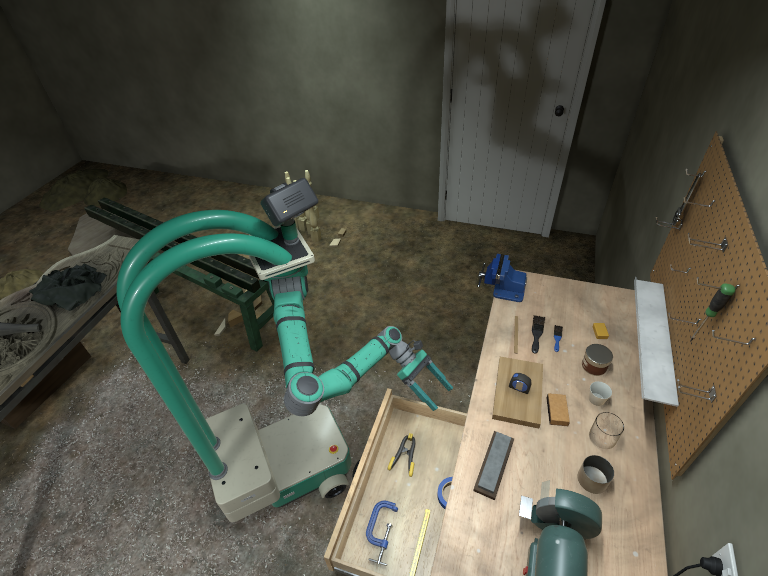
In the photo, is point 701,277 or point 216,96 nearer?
point 701,277

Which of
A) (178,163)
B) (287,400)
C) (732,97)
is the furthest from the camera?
(178,163)

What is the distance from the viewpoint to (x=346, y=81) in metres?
3.569

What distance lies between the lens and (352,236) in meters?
3.913

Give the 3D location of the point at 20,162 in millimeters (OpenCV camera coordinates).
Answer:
(-3412, -1178, 4485)

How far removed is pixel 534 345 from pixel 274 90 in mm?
3017

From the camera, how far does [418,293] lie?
11.149ft

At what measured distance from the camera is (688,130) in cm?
190.6

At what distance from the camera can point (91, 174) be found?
470.1cm

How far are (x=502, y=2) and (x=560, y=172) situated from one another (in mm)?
1178

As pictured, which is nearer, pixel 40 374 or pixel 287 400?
pixel 287 400

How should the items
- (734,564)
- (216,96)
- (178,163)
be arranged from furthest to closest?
(178,163)
(216,96)
(734,564)

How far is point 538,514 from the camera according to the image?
1340mm

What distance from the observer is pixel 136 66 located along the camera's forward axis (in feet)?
13.350

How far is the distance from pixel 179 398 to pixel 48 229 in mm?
3474

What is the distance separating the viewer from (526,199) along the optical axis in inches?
143.40

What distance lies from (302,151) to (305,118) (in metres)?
0.313

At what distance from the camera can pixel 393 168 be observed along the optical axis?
3.951 m

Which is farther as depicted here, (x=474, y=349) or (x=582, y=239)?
(x=582, y=239)

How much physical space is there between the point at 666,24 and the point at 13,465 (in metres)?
4.345

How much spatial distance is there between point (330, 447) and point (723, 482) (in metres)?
1.637

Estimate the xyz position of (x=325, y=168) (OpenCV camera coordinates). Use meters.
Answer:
(-0.510, -1.042, 4.167)

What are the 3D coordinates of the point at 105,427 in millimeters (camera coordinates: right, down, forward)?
(-1589, 796, 2726)
